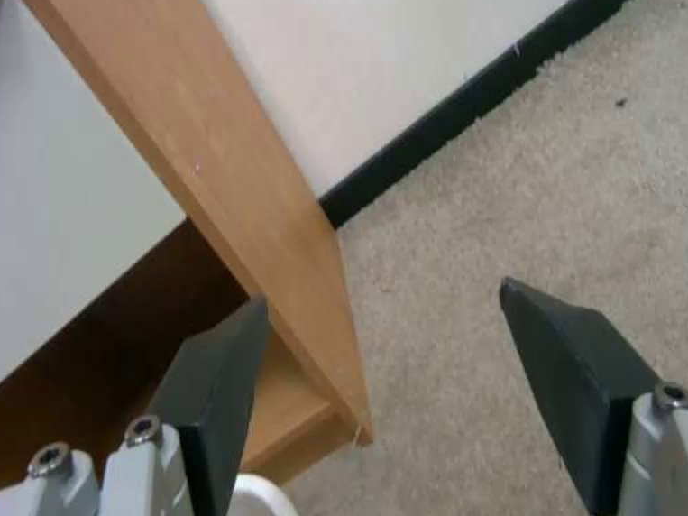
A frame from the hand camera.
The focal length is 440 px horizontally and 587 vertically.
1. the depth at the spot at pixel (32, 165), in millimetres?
~309 mm
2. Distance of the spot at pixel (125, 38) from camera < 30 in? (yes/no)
yes
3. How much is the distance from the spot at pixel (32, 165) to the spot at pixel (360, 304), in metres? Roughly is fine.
~0.41 m
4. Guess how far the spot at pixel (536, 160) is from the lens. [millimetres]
~603 mm
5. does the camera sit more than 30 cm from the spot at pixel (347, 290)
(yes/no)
yes
